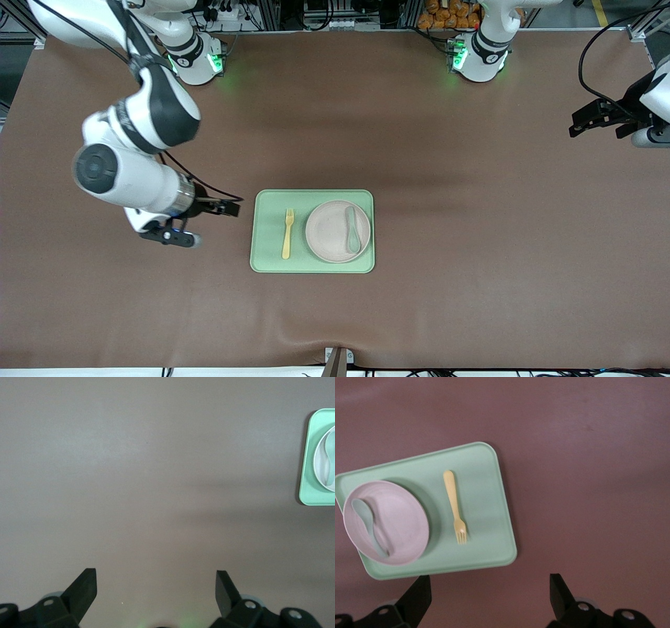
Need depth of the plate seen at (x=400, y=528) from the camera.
45.6 cm

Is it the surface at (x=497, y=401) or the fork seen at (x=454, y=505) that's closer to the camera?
The surface at (x=497, y=401)

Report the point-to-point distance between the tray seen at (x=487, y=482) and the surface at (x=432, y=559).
23.0 cm

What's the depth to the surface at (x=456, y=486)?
41.8 cm

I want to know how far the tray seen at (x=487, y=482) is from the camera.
40.8 cm

